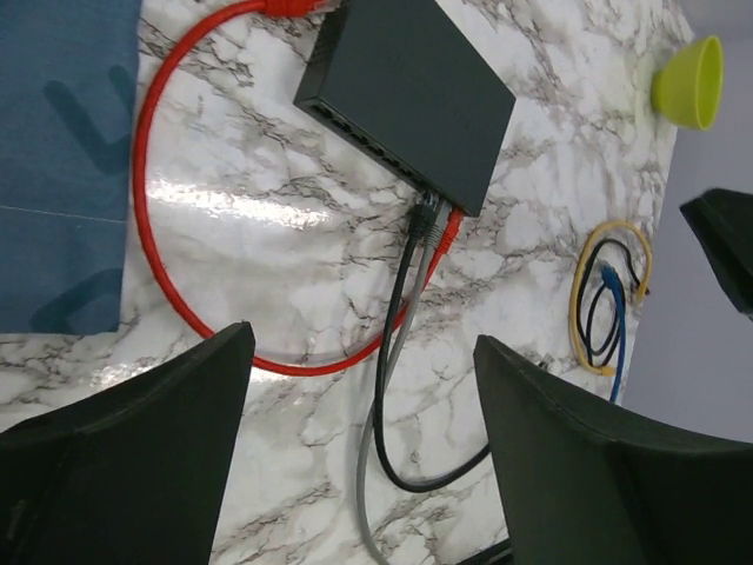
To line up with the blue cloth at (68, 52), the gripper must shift left.
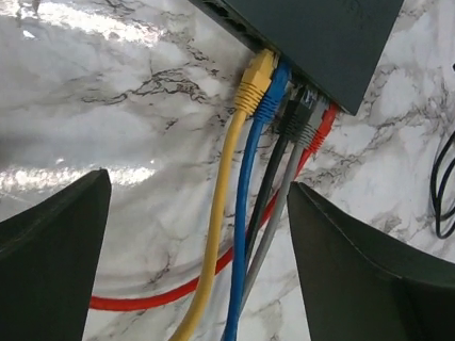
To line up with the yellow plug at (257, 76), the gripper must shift right.
